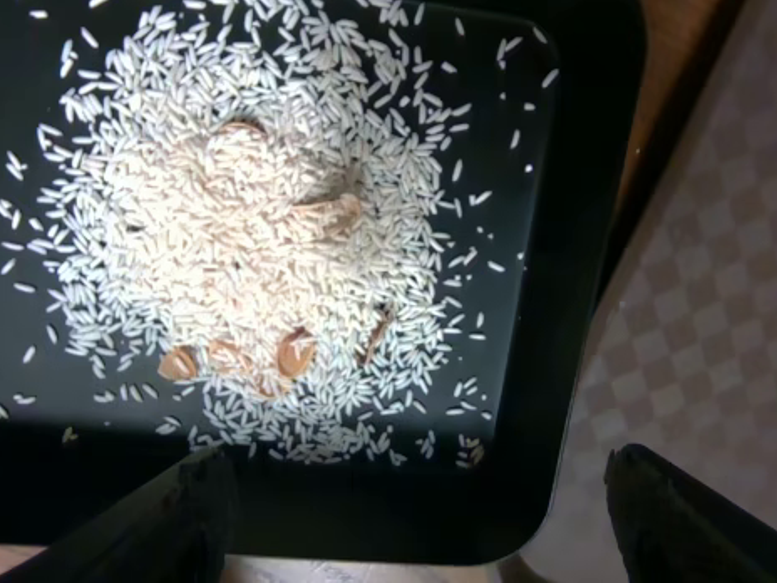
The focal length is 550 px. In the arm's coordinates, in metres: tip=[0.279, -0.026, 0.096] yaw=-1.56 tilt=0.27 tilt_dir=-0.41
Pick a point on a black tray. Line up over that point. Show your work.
Black tray: at (5, 490)
Spot straight below the gripper: (384, 318)
Offset right in the image ≈ -0.128 m
Offset up in the image ≈ -0.054 m
Image right, in the arm's axes = (cos(yaw), sin(yaw)) = (cos(-1.56), sin(-1.56)) = (0.011, -1.000)
Image up, in the arm's axes = (-sin(yaw), cos(yaw)) = (1.000, 0.011)
Move = offset right × image right + offset up × image up = -0.128 × (0.011, -1.000) + (-0.054) × (1.000, 0.011) = (-0.055, 0.127) m
Goal = tip + move = (0.279, -0.026) + (-0.055, 0.127) = (0.224, 0.101) m
Distance to move = √((-0.055)² + 0.127²) = 0.138 m
Lined up already (within 0.02 m)? 0.138 ≥ 0.02, so no
